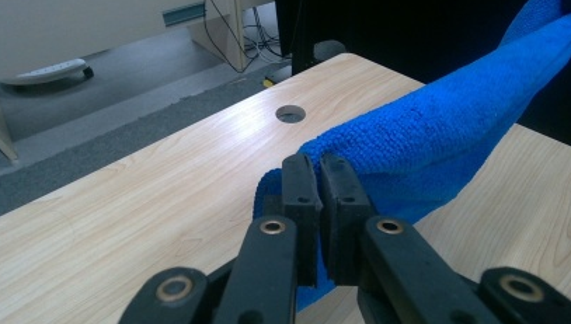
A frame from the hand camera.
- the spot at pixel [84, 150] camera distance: 1260 mm
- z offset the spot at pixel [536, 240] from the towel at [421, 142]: 210 mm
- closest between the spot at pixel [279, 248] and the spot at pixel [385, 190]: the spot at pixel [279, 248]
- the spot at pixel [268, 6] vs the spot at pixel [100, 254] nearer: the spot at pixel [100, 254]
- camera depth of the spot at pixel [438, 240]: 340 mm
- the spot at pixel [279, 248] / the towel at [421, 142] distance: 95 mm
